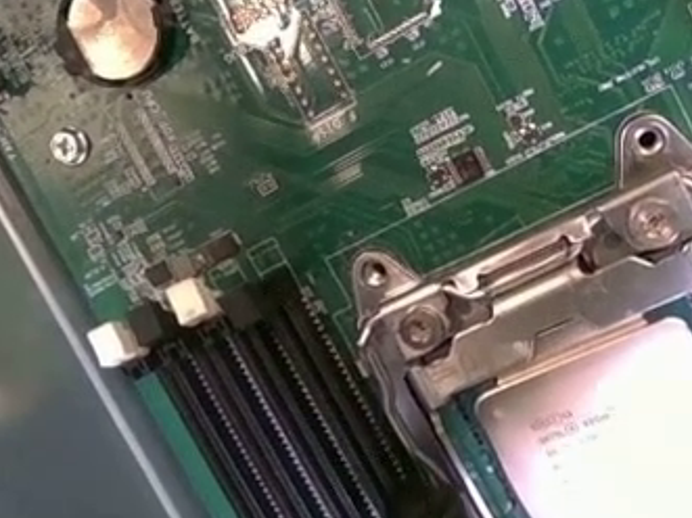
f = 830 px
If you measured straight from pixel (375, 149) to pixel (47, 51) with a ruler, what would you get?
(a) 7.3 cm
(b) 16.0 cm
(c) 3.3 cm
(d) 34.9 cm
(a) 7.3 cm
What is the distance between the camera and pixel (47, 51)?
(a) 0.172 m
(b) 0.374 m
(a) 0.172 m
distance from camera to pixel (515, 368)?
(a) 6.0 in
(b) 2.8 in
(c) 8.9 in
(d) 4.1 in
(a) 6.0 in
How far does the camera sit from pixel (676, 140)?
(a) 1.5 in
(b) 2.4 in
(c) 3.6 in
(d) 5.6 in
(d) 5.6 in
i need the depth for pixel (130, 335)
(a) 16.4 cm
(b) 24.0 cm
(a) 16.4 cm
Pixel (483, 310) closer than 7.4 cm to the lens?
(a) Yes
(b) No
(b) No
